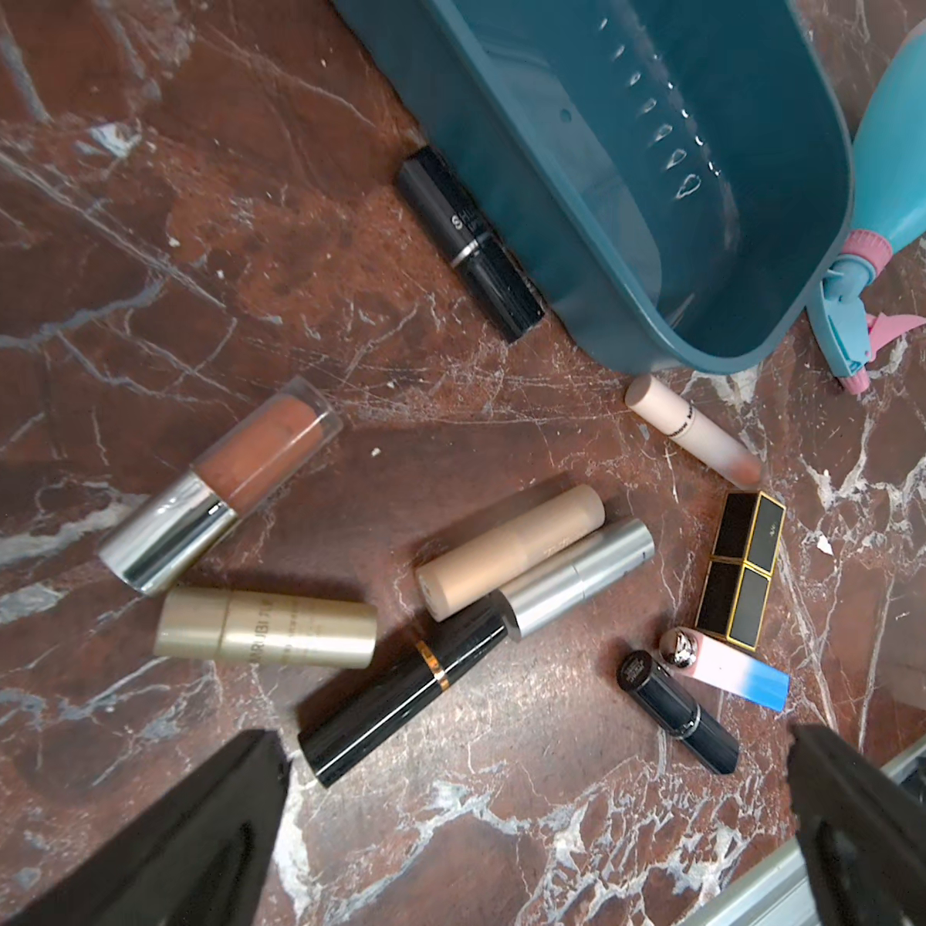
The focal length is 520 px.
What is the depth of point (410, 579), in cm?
20.6
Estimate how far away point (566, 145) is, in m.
0.246
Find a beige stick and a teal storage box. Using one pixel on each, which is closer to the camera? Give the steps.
Beige stick: pixel (512, 548), depth ≈ 20.8 cm
Teal storage box: pixel (637, 161), depth ≈ 26.7 cm
Compare the depths: 20.8 < 26.7
Closer to the camera: beige stick
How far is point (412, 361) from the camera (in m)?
0.210
